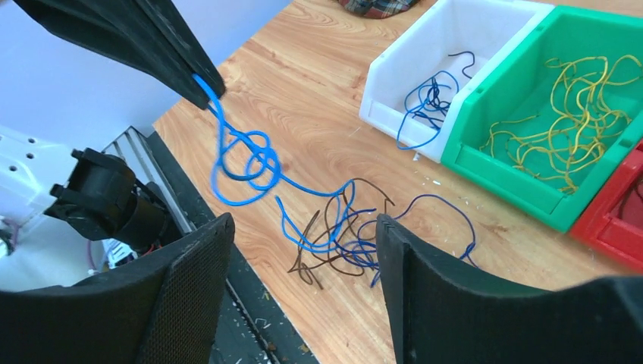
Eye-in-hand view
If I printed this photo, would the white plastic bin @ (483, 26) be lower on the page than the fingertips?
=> No
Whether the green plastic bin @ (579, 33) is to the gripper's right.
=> Yes
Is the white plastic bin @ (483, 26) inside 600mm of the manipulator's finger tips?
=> Yes
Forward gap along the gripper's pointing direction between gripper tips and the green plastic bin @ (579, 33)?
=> 22.1cm
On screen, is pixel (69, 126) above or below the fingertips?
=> Above
